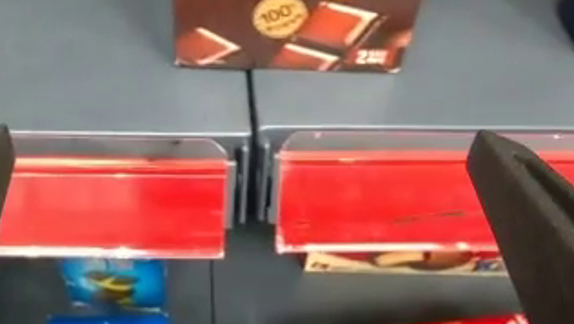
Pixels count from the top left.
lens-to-red edge strip near (x=79, y=202) distance: 0.214 meters
depth at pixel (x=20, y=19): 0.248 meters
depth of pixel (x=40, y=135): 0.208 meters
farther object (pixel (x=108, y=284) | pixel (x=329, y=133)): pixel (x=108, y=284)
viewer distance to pixel (x=102, y=293): 0.566 meters
true distance pixel (x=329, y=133) to the red edge strip near (x=79, y=202): 0.097 meters
